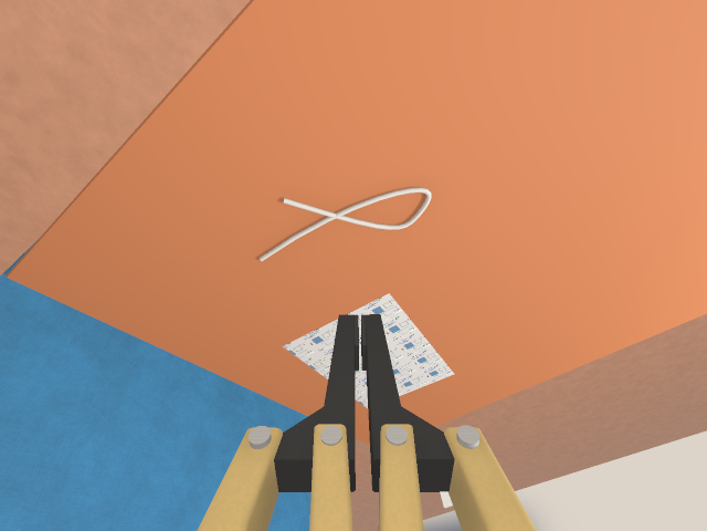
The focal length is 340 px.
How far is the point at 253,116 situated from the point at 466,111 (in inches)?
8.75

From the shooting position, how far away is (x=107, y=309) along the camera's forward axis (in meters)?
0.48

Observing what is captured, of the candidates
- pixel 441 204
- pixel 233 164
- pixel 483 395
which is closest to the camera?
pixel 233 164

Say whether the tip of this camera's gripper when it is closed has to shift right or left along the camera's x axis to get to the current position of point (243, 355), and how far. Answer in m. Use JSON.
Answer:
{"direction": "left", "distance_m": 0.193}

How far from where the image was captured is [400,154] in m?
0.38

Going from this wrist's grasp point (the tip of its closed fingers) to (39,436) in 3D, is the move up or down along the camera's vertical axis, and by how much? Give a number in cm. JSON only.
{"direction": "down", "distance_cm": 22.1}

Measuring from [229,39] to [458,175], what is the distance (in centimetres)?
27.6

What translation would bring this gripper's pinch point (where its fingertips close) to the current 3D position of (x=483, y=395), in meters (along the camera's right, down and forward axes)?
(0.296, 0.276, 0.653)

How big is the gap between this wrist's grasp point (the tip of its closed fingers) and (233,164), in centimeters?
31.0

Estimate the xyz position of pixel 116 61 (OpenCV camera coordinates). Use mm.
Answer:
(-613, -527, 872)

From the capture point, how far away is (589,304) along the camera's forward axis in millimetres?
598

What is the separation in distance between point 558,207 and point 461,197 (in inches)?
5.58

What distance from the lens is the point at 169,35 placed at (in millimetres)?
850

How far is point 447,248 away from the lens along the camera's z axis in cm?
47.9

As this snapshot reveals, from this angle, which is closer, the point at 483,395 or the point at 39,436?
the point at 39,436

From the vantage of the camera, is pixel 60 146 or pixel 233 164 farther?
pixel 60 146

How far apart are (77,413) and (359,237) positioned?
0.52 m

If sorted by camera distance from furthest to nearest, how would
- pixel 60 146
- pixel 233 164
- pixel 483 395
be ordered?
pixel 60 146 > pixel 483 395 > pixel 233 164

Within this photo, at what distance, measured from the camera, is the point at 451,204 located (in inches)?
16.99

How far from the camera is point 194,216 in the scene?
0.40 m

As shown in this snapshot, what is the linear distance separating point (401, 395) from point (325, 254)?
0.43 metres

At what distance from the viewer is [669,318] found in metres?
0.65

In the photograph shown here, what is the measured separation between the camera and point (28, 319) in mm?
543

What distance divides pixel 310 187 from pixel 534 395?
254.7 centimetres

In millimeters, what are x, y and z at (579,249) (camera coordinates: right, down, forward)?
(340, -24, 507)

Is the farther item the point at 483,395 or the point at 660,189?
the point at 483,395

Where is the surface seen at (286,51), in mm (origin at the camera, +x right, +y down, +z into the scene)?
(-61, -195, 307)
